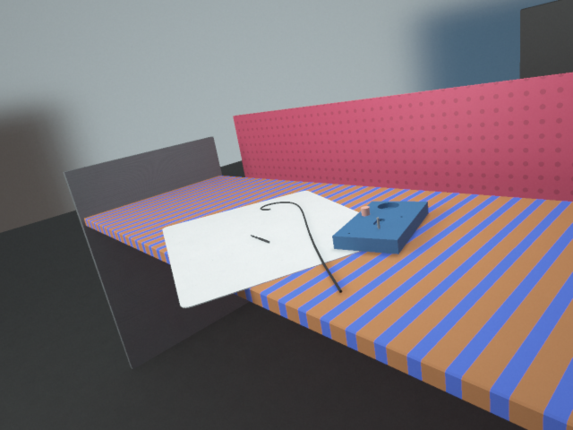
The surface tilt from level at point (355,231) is 0°.
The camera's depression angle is 17°.
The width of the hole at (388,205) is 4.5 cm.
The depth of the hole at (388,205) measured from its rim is 1.1 cm.
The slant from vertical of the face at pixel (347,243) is 0°.
